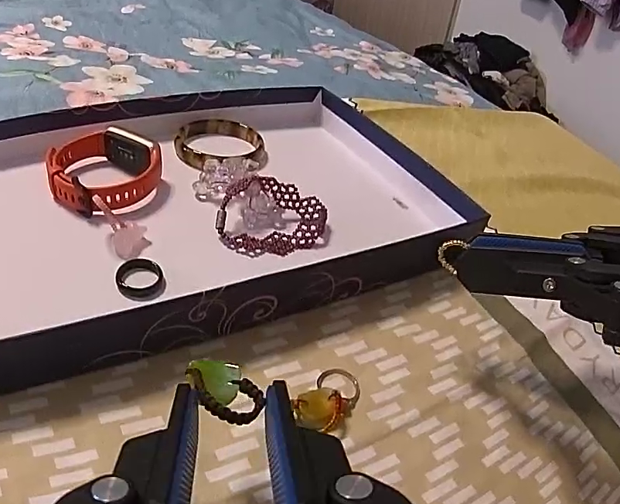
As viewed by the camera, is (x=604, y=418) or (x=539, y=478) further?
(x=604, y=418)

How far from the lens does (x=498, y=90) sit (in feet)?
5.065

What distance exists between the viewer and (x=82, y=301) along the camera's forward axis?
196mm

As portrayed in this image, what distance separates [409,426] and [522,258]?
0.082 metres

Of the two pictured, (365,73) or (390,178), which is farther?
(365,73)

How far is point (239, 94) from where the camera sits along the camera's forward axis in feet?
1.125

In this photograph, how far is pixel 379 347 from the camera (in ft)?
0.714

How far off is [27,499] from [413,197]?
0.284 m

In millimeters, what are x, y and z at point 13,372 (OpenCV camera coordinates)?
(-108, 45, 147)

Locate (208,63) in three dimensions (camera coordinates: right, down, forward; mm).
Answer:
(-161, -321, 747)

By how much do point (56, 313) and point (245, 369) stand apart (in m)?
0.087

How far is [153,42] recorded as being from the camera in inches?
31.31

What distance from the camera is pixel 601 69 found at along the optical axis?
138.0cm

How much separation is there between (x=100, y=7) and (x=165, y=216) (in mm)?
1034

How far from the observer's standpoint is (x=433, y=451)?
0.588 ft

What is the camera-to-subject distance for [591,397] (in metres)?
0.220

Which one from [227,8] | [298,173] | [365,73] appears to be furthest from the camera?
[227,8]
